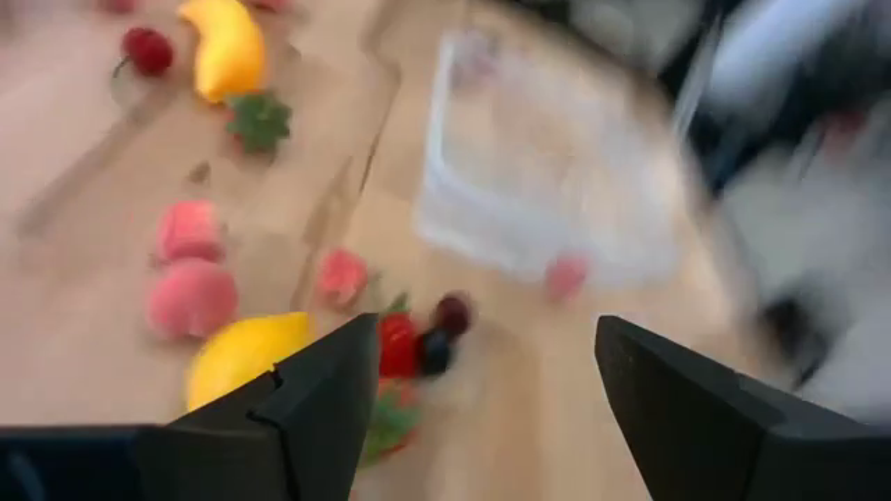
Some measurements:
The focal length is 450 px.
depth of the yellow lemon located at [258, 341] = 6 inches
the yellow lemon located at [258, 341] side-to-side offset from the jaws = left: 3 inches
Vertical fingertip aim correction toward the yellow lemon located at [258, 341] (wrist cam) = down
